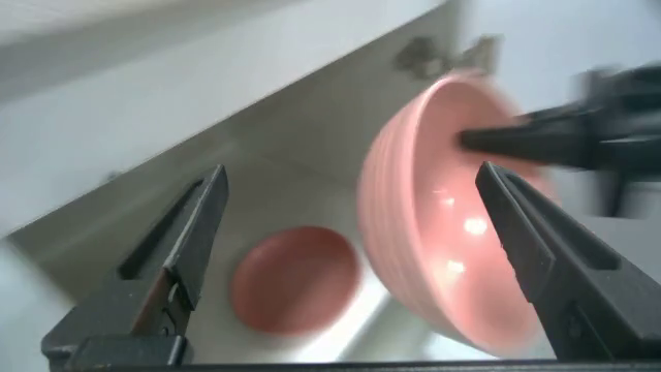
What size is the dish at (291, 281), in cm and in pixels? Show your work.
Physical span ≈ 17.1 cm
Edges: (231, 281), (358, 281)
Span in the image = 358 - 231 = 127 px
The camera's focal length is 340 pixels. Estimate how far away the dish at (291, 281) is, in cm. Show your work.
Depth = focal length × physical span / span in the image = 340 × 17.1 / 127 = 45.8 cm
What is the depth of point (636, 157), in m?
0.155
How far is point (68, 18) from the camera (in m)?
0.098
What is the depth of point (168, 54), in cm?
13.1
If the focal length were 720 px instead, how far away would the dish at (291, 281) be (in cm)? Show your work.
Depth = focal length × physical span / span in the image = 720 × 17.1 / 127 = 96.9 cm
